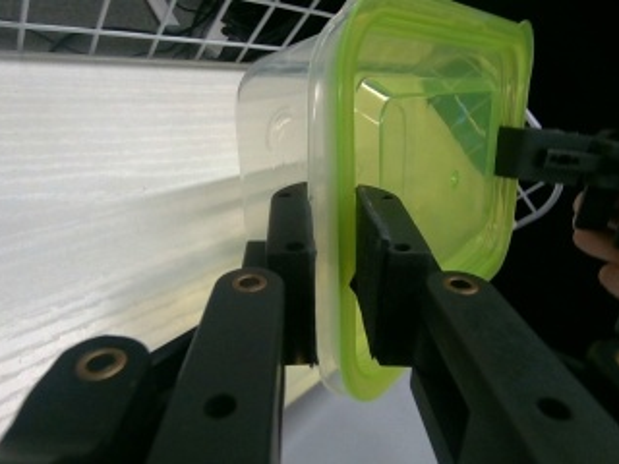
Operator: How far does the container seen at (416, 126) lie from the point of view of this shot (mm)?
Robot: 192
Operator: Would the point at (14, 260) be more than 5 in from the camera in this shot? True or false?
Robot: True.
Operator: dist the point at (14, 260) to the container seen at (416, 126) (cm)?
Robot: 27.9
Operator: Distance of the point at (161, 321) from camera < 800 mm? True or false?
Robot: True.
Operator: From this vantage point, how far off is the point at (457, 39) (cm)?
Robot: 18.2
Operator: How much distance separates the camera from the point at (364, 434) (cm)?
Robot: 39.7
